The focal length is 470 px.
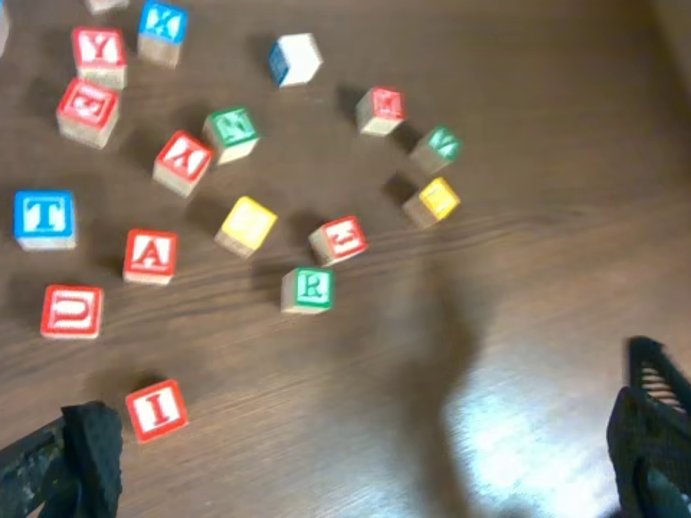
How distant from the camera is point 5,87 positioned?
1.081 feet

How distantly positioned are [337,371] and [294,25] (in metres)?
0.33

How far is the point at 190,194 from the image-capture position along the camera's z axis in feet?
1.21

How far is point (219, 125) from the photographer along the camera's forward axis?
0.36 m

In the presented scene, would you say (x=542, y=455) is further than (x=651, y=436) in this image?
Yes

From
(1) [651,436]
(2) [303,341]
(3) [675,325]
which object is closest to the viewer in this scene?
(1) [651,436]

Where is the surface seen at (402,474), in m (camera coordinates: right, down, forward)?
(0.048, 0.180, 0.389)

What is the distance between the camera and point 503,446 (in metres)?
0.44

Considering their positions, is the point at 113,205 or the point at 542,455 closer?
the point at 113,205

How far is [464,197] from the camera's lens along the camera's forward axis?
19.21 inches

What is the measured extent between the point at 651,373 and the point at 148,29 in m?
0.43

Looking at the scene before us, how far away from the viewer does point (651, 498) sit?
0.260 feet

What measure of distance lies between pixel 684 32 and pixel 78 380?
3.177 ft

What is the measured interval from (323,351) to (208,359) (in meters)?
0.09

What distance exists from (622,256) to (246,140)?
0.48 m

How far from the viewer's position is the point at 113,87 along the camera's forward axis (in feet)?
1.17

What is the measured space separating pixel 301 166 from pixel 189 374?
0.20 meters

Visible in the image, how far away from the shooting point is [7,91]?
33.0 cm

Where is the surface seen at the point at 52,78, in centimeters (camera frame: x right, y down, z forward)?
(-21.6, -13.3, 34.4)

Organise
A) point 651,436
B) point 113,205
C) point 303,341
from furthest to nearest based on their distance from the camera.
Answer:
point 303,341
point 113,205
point 651,436

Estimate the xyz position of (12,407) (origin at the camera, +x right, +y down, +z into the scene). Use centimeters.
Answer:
(-20.7, 9.3, 29.0)

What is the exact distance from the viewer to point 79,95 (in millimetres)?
320

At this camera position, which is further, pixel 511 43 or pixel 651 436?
pixel 511 43
